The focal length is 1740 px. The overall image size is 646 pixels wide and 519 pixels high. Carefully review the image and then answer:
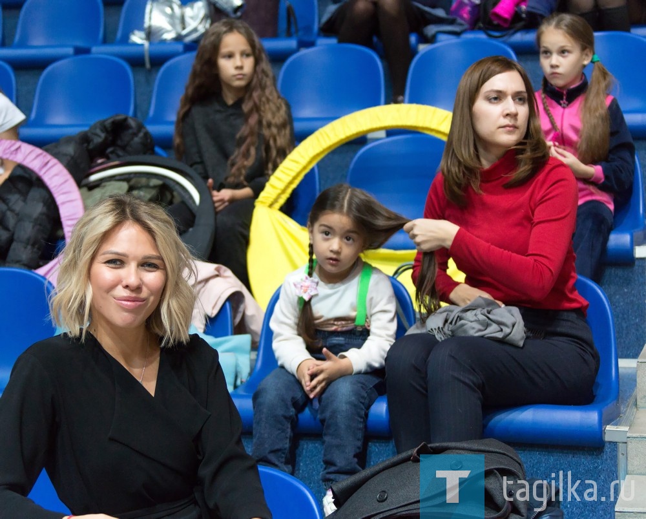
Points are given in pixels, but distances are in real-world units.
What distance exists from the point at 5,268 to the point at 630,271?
1.83 meters

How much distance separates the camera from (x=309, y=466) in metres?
4.22

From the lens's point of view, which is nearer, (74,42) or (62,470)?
(62,470)

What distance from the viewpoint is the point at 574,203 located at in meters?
4.07

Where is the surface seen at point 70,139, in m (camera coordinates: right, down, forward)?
(-0.91, -0.43, 6.24)

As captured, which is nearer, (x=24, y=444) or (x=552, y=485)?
(x=24, y=444)

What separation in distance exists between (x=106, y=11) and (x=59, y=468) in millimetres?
6912

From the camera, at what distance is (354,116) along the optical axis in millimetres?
5734

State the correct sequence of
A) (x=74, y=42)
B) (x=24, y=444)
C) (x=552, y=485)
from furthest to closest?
(x=74, y=42)
(x=552, y=485)
(x=24, y=444)

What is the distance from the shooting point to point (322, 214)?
457cm

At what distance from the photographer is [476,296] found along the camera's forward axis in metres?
4.09

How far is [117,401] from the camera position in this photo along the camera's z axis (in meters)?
2.95

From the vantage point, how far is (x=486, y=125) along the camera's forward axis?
13.9 feet

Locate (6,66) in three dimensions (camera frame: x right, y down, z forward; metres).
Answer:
(-1.48, -0.90, 8.12)

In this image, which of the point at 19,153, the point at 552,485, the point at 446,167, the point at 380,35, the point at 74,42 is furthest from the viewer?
the point at 74,42

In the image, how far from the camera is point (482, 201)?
4.23 meters

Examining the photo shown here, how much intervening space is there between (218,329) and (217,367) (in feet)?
6.05

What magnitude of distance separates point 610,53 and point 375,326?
2.57m

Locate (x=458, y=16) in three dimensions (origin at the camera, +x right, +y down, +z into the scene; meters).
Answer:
(0.60, -1.06, 7.60)

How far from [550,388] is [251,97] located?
109 inches

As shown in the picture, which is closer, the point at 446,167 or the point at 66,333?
the point at 66,333

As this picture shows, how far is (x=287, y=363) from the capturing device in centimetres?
436

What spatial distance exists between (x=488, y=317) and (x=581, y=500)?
455 mm
